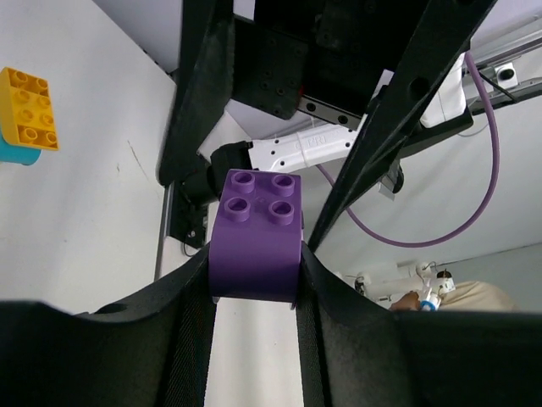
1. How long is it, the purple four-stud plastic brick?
about 5.0 centimetres
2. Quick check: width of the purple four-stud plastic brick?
about 3.0 centimetres
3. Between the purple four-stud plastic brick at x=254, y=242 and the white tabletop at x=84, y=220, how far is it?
about 36.4 centimetres
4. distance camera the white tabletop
about 40.1 centimetres
